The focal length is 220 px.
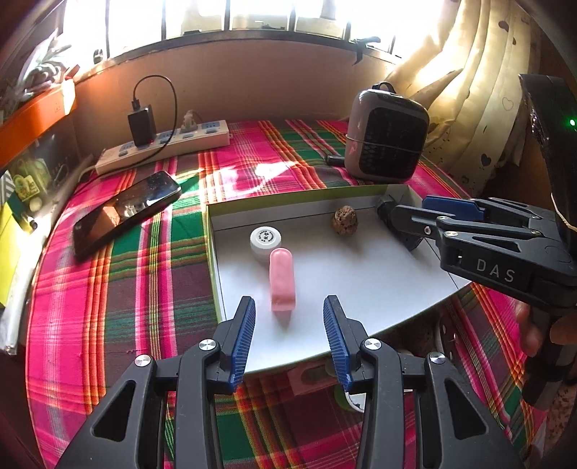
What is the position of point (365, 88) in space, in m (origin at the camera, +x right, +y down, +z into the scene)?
(0.197, -0.400, 0.440)

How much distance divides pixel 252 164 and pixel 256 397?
0.28m

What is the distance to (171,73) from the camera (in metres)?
0.31

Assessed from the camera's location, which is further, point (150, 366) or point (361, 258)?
point (361, 258)

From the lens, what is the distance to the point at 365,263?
20.4 cm

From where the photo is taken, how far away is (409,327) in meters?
0.15

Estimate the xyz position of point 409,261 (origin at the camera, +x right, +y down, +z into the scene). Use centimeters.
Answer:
(12.8, 1.7, 21.0)

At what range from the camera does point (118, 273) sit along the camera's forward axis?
0.17 metres

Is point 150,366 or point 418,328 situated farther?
point 418,328

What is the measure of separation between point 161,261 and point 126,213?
0.09 metres

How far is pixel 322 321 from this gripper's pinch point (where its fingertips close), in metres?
0.05

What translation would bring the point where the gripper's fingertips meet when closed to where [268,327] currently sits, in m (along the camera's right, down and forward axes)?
(-0.015, 0.027, 0.027)

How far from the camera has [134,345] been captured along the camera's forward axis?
134mm

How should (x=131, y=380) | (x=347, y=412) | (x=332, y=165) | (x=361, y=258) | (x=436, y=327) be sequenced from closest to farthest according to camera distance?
(x=131, y=380), (x=347, y=412), (x=436, y=327), (x=361, y=258), (x=332, y=165)

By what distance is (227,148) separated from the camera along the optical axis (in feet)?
1.11

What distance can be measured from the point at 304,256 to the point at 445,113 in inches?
24.55

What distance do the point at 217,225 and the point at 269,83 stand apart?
390mm

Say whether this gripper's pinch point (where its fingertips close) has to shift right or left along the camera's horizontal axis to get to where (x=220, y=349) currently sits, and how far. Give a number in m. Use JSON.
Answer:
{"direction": "left", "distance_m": 0.026}

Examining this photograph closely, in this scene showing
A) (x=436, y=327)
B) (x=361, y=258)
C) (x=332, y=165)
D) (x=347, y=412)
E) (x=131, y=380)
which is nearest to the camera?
(x=131, y=380)

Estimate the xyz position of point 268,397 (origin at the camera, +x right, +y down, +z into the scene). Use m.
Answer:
(-0.014, 0.104, 0.126)

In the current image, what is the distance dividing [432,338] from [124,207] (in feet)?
1.14

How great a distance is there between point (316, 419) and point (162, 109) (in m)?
0.57

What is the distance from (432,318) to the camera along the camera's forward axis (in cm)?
15.2

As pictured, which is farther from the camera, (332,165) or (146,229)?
(332,165)

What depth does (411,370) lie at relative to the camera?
0.211 ft

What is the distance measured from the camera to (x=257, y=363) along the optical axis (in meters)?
0.14

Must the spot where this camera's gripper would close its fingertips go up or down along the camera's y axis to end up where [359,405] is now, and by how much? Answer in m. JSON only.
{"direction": "down", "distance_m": 0.059}
